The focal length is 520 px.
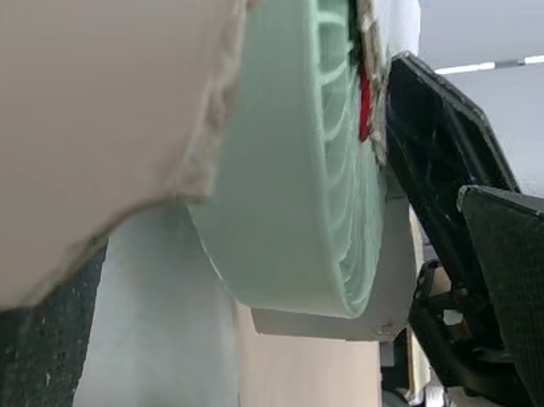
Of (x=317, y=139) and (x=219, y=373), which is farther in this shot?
(x=219, y=373)

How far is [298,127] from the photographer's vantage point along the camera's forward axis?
0.234 ft

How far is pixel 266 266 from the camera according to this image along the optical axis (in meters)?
0.087

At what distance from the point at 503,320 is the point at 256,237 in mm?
44

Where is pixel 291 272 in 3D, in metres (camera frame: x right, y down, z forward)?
(0.003, 0.011, 0.087)

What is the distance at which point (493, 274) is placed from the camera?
0.302ft

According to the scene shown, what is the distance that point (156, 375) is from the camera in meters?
0.175

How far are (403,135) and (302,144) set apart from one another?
87 mm

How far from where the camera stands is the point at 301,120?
0.232 ft

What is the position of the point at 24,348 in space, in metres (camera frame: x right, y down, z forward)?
(-0.030, 0.018, 0.065)

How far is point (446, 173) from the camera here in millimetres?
152

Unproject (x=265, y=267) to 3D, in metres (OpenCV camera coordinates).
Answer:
(-0.001, 0.010, 0.087)

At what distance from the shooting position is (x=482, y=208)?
95 mm

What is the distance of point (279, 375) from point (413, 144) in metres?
0.182

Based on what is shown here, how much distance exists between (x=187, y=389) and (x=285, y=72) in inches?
6.10

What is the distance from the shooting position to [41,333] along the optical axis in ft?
0.226

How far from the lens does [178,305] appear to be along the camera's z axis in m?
0.191

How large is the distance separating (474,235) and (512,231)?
1.3 centimetres

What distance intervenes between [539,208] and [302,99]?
0.040 meters

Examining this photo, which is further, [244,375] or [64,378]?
[244,375]
